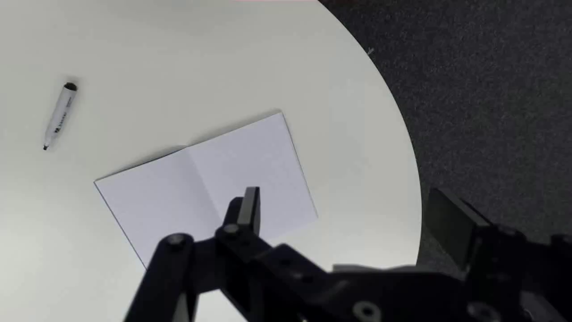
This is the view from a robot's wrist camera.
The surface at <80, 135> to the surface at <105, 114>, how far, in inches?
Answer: 2.2 inches
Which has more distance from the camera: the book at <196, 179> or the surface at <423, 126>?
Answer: the surface at <423, 126>
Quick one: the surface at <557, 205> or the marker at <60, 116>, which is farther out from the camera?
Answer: the surface at <557, 205>
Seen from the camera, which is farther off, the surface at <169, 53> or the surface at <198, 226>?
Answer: the surface at <198, 226>
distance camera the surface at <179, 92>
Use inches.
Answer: 19.9 inches
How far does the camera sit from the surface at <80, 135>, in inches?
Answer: 20.0 inches
